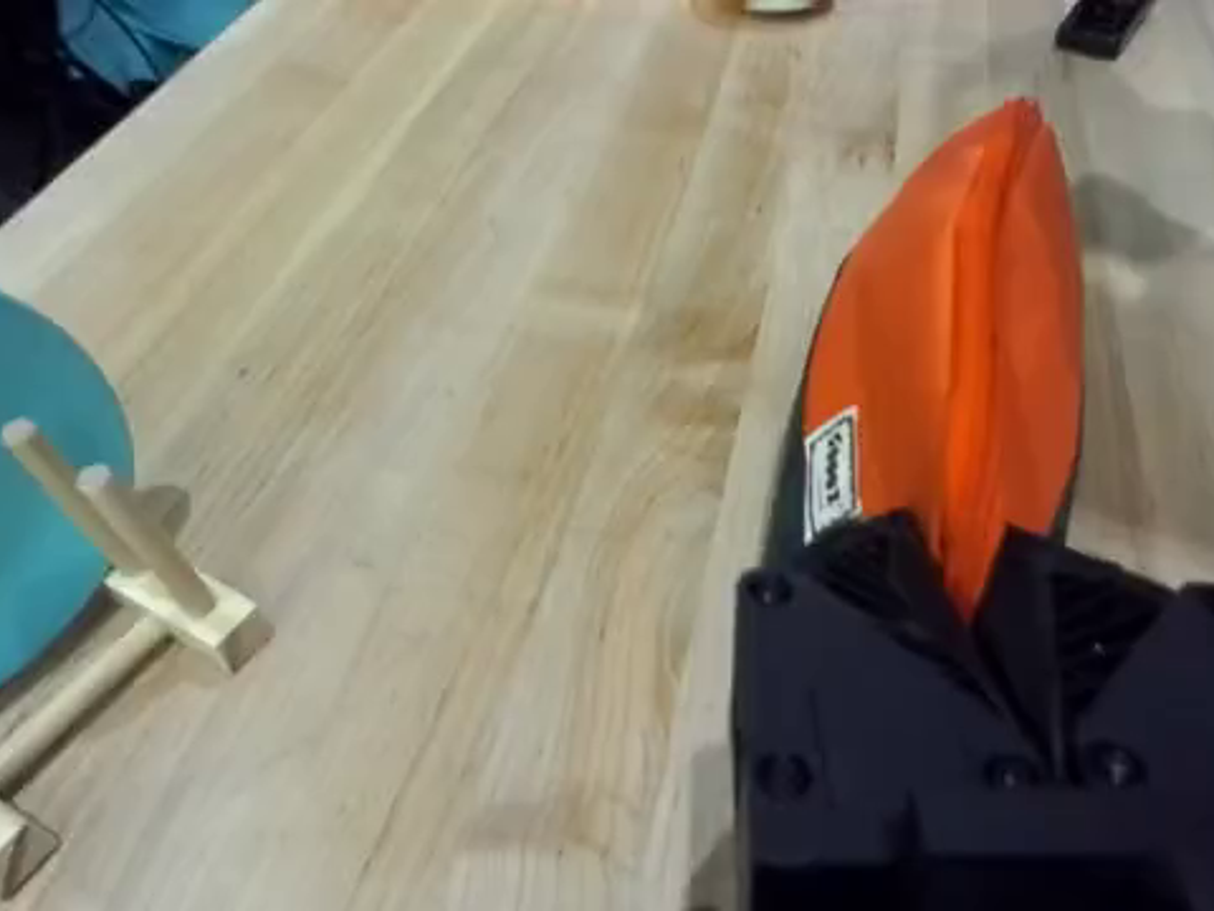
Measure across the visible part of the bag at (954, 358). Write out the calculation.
True span: about 6.3 cm
Edges: (810, 358), (1081, 358)
Span in pixels = 1081 - 810 = 271 px
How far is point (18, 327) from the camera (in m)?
0.216
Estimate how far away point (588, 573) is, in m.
0.277
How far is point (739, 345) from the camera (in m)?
0.344
